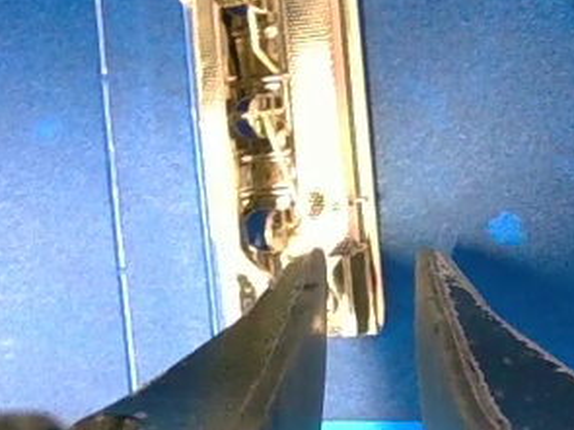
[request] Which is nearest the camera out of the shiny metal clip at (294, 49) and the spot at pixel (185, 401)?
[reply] The spot at pixel (185, 401)
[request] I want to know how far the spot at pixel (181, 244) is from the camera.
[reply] Roughly 6.8 in
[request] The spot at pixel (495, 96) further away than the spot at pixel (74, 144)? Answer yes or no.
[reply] No
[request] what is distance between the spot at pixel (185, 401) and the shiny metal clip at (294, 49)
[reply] Roughly 3.6 in
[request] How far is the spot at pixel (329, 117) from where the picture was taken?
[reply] Roughly 6.2 in
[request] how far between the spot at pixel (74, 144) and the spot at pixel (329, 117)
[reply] Roughly 2.2 in
